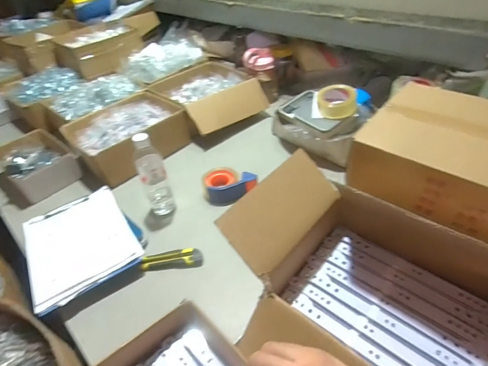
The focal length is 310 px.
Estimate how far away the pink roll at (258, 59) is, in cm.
117.3
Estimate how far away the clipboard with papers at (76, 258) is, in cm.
74.6
